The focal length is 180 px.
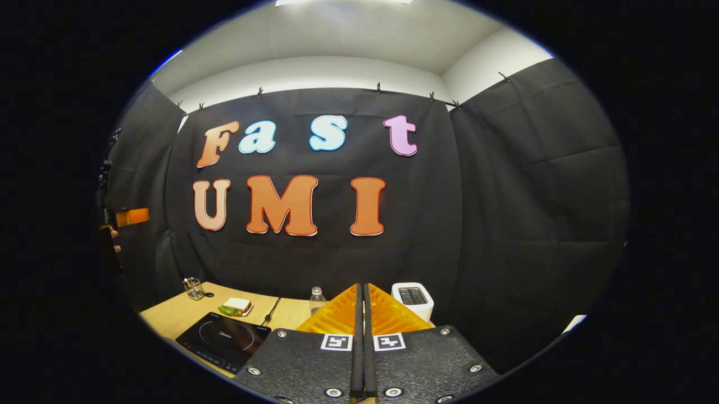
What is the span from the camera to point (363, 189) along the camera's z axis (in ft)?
2.720

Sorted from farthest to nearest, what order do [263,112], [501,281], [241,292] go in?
[263,112]
[241,292]
[501,281]

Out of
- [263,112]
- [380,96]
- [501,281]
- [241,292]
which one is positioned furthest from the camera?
[380,96]

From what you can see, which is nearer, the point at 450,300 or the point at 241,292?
the point at 241,292

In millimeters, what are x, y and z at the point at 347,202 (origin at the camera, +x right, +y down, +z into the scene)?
(-58, -22, 816)

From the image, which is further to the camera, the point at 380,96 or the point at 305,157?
the point at 380,96

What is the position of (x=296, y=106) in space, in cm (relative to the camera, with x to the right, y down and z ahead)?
(-35.3, -62.5, 80.2)

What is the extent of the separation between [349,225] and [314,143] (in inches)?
18.74

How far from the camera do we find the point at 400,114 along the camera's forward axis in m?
0.910

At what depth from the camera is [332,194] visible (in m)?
0.809

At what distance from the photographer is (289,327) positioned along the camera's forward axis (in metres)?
0.466

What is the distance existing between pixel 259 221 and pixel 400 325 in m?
0.809

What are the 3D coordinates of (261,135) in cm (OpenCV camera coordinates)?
(-50.0, -40.8, 74.2)

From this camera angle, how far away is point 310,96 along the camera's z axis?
823 mm

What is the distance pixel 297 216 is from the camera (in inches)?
30.30

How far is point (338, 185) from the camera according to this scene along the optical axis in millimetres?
815

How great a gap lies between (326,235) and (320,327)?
0.729 m

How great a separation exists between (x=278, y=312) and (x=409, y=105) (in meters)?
1.421

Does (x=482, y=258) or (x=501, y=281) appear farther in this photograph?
(x=482, y=258)

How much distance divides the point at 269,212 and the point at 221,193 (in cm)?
29.7

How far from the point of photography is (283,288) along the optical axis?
0.742 meters

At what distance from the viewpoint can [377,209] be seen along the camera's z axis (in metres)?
0.831

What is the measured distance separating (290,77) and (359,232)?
1.268 meters
